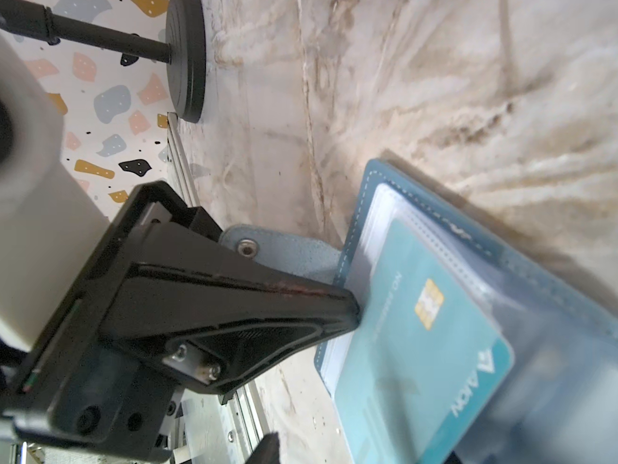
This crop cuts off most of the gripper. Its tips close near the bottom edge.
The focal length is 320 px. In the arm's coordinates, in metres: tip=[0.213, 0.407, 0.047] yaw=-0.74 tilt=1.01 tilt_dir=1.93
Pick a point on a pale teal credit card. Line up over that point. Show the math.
Pale teal credit card: pixel (399, 380)
Where the gripper would land: (382, 437)
Offset right in the picture: about 0.007 m
Offset up in the picture: about 0.020 m
Picture right, in the arm's axes = (cos(yaw), sin(yaw)) = (cos(-0.74), sin(-0.74)) = (0.738, -0.674)
Picture up, in the arm's axes = (-sin(yaw), cos(yaw)) = (0.674, 0.738)
Move = offset right * picture right + offset up * picture up = 0.007 * (0.738, -0.674) + 0.020 * (0.674, 0.738) = (0.019, 0.010) m
Target = tip + move = (0.213, 0.407) + (0.019, 0.010) = (0.232, 0.417) m
Distance to move = sqrt(0.019^2 + 0.010^2) = 0.021 m
Lined up already (within 0.02 m)? 0.021 >= 0.02, so no
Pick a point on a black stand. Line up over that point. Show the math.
Black stand: pixel (187, 52)
Where the gripper would land: (382, 437)
Offset right in the picture: about -0.256 m
Offset up in the picture: about 0.218 m
Picture right, in the arm's axes = (cos(yaw), sin(yaw)) = (cos(-0.74), sin(-0.74)) = (0.738, -0.674)
Picture up, in the arm's axes = (-sin(yaw), cos(yaw)) = (0.674, 0.738)
Move = offset right * picture right + offset up * picture up = -0.256 * (0.738, -0.674) + 0.218 * (0.674, 0.738) = (-0.042, 0.333) m
Target = tip + move = (0.213, 0.407) + (-0.042, 0.333) = (0.171, 0.740) m
Distance to move = sqrt((-0.042)^2 + 0.333^2) = 0.336 m
Lined up already (within 0.02 m)? 0.336 >= 0.02, so no
